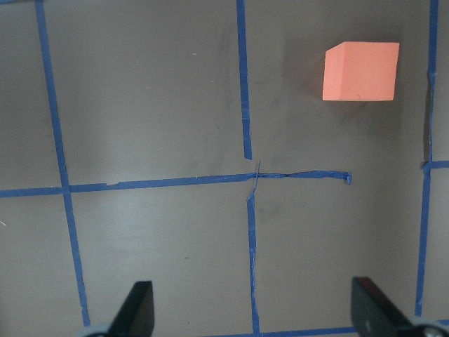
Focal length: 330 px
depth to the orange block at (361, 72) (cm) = 34.8
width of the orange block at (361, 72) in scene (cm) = 8.1
